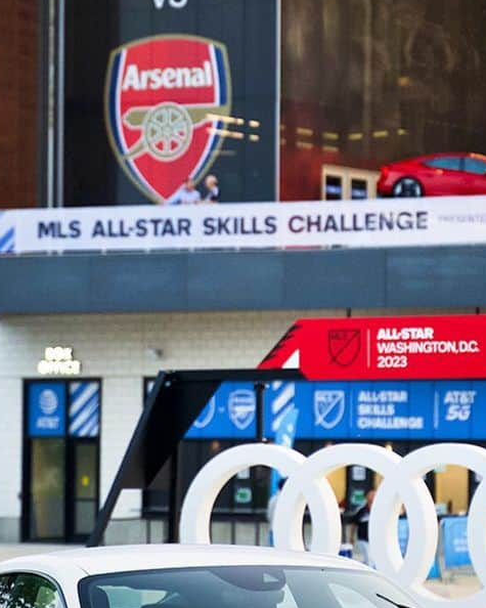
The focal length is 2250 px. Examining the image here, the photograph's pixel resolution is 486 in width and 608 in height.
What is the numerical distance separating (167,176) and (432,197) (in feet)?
24.3

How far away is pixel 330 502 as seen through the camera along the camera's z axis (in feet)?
71.6

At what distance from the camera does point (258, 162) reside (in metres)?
49.7

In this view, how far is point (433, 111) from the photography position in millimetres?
52574

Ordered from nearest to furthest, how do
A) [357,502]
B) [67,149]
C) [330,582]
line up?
[330,582] < [357,502] < [67,149]

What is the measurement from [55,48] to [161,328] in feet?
24.4

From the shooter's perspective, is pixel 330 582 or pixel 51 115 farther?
pixel 51 115

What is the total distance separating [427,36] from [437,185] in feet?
23.8

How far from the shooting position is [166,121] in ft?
167

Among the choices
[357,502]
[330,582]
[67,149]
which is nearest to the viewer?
[330,582]

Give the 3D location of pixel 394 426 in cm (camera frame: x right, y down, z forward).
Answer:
(312, 252, 4623)

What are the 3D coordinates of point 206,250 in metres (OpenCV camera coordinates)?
(-0.78, -1.14, 47.91)

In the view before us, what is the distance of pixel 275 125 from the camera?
163 feet

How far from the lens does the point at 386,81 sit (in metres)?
51.6

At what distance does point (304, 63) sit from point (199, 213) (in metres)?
4.48

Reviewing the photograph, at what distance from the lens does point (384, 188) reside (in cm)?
4715

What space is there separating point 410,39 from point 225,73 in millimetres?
4735

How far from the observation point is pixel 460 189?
46010 mm

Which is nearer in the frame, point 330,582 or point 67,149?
point 330,582

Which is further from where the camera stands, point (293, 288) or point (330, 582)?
point (293, 288)

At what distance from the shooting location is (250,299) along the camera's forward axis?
4724 centimetres

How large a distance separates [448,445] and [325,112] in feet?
95.4

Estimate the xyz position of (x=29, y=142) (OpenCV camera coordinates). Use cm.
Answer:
(-495, -373, 5227)
